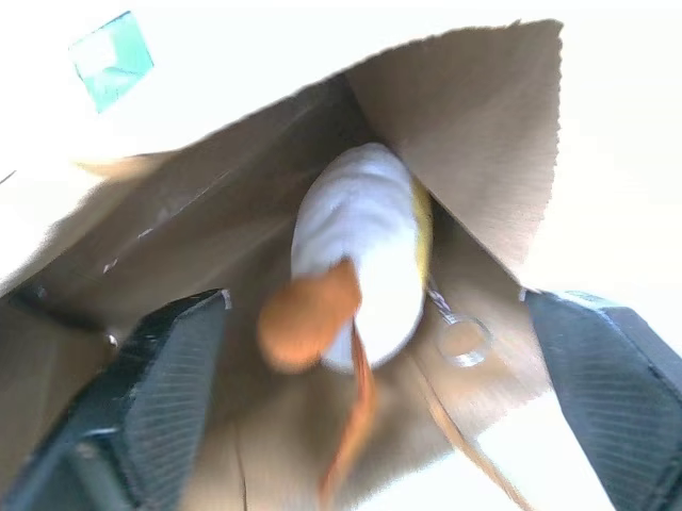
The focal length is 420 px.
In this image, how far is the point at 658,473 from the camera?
0.07 meters

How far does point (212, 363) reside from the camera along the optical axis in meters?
0.09

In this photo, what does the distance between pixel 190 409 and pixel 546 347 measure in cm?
7.6

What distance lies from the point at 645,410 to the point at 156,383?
76 millimetres

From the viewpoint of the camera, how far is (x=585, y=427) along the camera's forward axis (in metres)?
0.08

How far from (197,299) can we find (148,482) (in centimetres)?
3.7

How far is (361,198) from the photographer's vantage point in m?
0.15

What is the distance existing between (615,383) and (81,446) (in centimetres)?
8.3

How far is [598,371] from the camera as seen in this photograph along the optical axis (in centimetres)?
7.5

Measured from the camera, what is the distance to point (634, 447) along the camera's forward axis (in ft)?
0.22

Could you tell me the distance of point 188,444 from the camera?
0.07 m

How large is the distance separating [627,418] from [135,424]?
0.08 metres

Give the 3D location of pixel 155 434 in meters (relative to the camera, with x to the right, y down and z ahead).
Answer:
(-0.028, 0.028, 0.064)

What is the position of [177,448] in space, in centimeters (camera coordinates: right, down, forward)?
(-2.7, 3.3, 7.0)

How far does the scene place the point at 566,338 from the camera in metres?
0.09

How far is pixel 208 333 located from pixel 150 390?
0.03 m

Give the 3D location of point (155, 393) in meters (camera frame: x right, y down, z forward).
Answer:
(-0.028, 0.022, 0.066)

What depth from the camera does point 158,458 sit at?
0.213ft
